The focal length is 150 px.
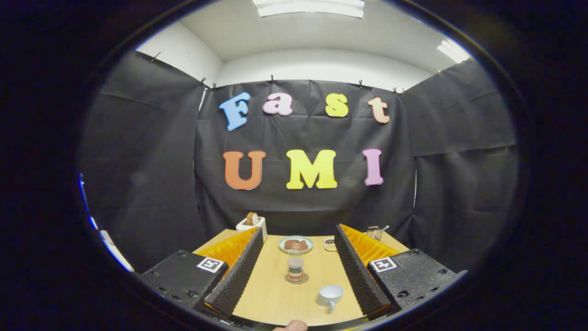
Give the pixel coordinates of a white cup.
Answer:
[330,295]

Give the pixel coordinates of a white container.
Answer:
(252, 225)

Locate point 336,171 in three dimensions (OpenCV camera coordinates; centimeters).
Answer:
(26.3, 0.0, 101.9)

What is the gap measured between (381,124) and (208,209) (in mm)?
1576

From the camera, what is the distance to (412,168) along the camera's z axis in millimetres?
1006

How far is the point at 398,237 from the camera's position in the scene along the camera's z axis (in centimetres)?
97.4

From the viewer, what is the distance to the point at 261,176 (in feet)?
3.278

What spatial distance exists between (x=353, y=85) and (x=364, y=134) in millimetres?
576

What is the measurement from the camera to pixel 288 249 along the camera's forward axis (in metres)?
0.683

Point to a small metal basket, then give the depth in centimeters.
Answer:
(375, 232), 72.6 centimeters

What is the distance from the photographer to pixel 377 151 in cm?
103.4

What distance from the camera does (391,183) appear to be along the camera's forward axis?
1.019 meters

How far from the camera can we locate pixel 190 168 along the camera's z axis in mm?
894

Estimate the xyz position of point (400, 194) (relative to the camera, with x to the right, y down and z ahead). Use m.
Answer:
(0.830, 0.218, 1.004)

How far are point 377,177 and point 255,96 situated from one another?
1.219m

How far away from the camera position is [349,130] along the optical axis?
41.78 inches

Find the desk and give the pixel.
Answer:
(271, 294)

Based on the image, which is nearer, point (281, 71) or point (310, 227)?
point (310, 227)

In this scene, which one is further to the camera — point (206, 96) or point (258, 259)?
point (206, 96)

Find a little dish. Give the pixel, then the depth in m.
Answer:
[329,244], 0.742 m

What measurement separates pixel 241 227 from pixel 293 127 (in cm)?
82.7

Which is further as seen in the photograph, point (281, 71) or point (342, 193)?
point (281, 71)

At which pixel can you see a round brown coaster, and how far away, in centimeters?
(306, 278), 45.3 centimeters
